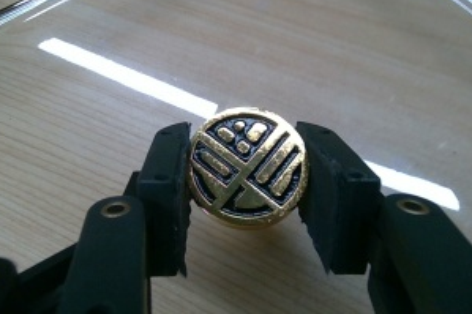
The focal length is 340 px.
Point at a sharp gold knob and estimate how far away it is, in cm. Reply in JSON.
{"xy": [247, 169], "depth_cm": 8.6}
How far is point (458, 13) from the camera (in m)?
0.166
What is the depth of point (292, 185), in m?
0.084
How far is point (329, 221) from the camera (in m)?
0.076
